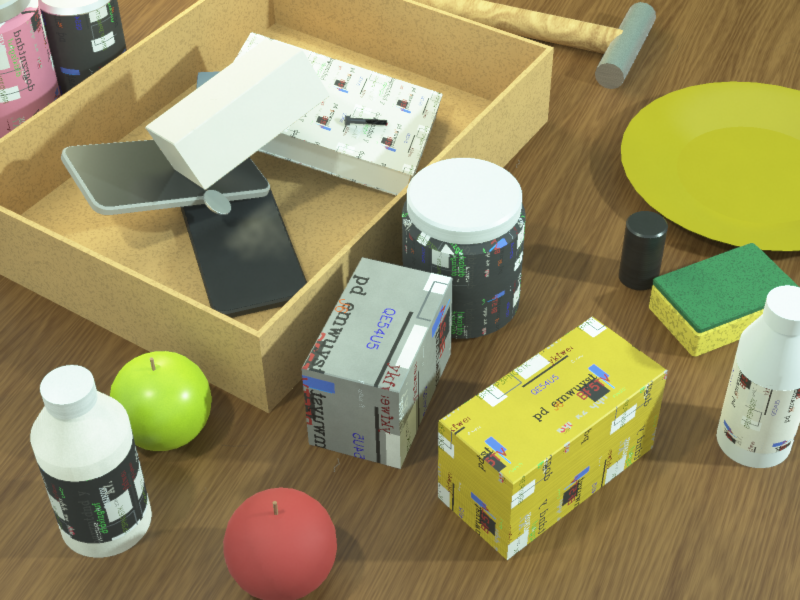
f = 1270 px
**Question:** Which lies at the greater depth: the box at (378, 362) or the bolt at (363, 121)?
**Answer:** The bolt

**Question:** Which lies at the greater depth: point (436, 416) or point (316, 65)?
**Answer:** Point (316, 65)

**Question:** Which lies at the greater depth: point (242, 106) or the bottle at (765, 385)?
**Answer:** Point (242, 106)

